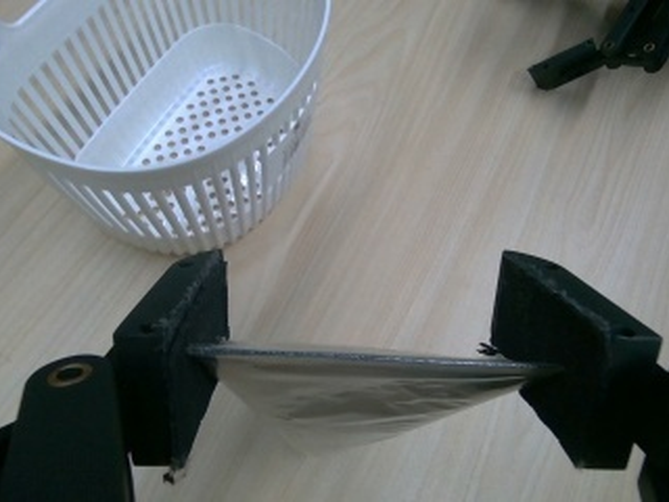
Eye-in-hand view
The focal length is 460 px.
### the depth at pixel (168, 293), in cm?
8.0

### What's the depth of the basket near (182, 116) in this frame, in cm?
28.7

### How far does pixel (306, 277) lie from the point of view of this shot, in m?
0.257

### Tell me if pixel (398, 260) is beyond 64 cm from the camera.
no

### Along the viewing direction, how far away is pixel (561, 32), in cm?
34.9

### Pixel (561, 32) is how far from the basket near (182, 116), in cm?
28.9

